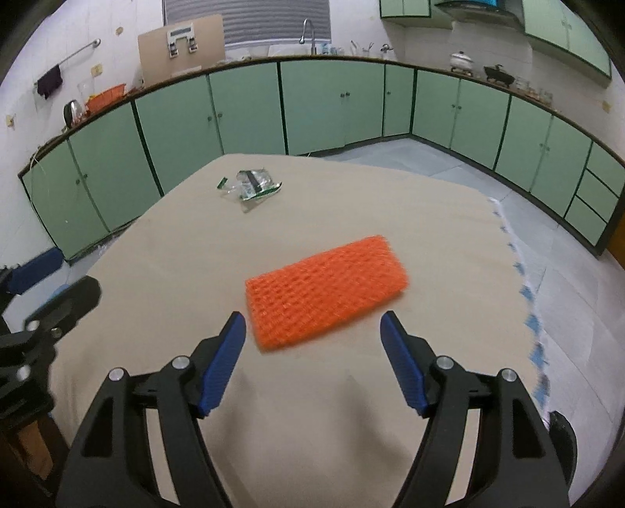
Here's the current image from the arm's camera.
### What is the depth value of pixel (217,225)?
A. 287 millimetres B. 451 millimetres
A

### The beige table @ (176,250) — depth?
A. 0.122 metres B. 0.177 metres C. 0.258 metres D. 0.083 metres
C

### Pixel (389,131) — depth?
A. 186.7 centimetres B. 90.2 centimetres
A

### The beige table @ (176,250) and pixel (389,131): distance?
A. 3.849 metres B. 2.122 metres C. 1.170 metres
B

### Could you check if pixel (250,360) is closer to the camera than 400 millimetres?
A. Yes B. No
A

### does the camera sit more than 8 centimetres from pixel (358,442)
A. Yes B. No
A

